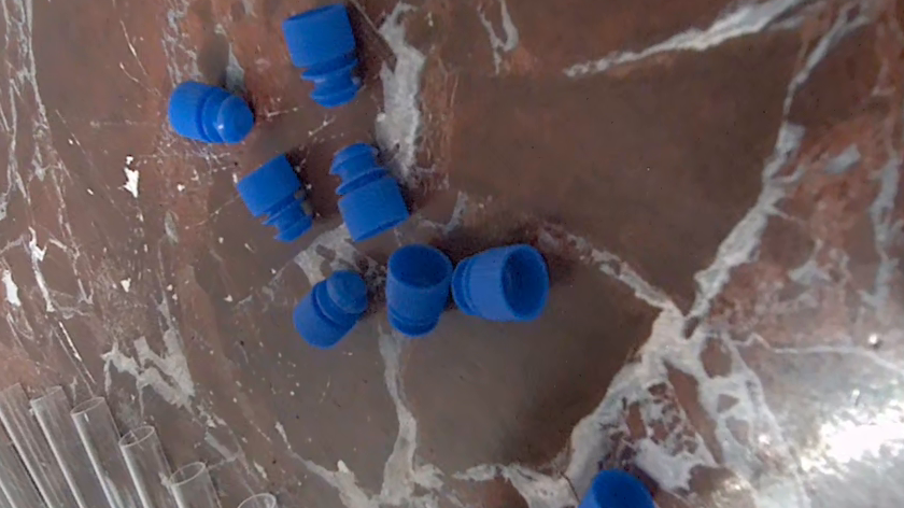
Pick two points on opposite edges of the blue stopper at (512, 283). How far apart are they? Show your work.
Real span ≈ 2.1 cm
Endpoints: (452, 283), (548, 283)
Span in the image = 548 - 452 = 96 px
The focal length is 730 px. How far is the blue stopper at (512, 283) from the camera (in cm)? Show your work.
Distance = focal length × real span / span in the image = 730 × 2.1 / 96 = 16.0 cm
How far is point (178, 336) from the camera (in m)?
0.279
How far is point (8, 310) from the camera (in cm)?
37.6
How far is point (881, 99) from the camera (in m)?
0.116
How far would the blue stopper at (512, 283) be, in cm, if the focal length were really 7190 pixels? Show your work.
Distance = focal length × real span / span in the image = 7190 × 2.1 / 96 = 157.3 cm
